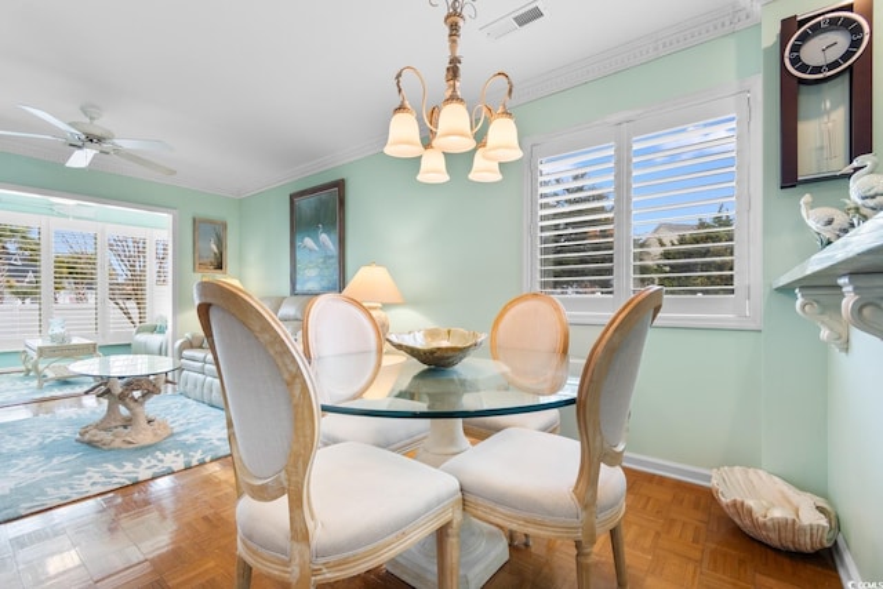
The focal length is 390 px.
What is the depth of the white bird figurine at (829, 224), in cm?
147.9
